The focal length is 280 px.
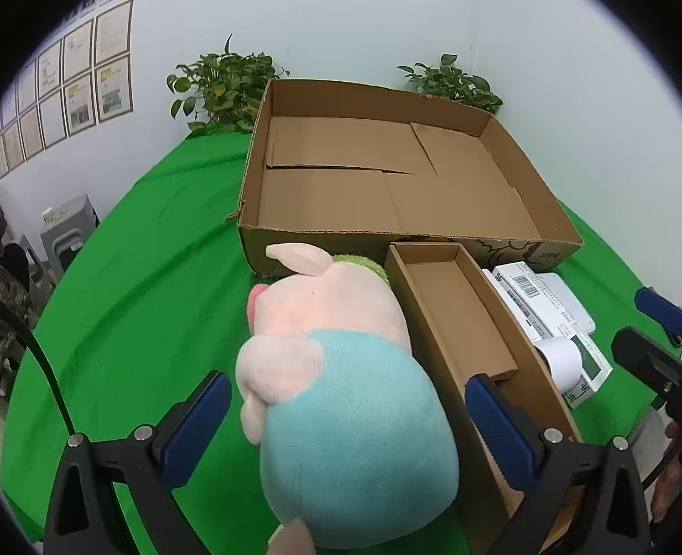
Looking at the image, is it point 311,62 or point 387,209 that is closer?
point 387,209

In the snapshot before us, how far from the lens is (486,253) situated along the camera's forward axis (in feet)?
0.863

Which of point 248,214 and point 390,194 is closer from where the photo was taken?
point 248,214

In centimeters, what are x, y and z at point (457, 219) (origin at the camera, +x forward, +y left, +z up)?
(34.6, -15.5, 7.9)

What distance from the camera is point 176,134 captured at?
1015 mm

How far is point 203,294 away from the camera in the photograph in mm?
248

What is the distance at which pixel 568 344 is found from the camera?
0.171 metres

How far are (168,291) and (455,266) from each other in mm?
283

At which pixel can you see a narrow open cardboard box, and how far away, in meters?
[460,340], 0.188 meters

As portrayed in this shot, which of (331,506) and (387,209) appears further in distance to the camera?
(387,209)

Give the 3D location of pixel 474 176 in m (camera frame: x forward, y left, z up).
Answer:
(0.409, -0.221, 0.171)

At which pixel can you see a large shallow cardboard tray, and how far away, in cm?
[519, 244], 25.8 cm

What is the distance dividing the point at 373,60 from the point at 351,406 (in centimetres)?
133.5

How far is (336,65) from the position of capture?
963 millimetres

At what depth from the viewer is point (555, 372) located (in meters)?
0.155

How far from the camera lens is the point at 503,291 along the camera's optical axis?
0.816ft

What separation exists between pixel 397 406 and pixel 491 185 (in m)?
0.441

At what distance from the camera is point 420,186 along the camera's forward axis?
37.0 cm

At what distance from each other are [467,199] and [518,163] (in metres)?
0.170
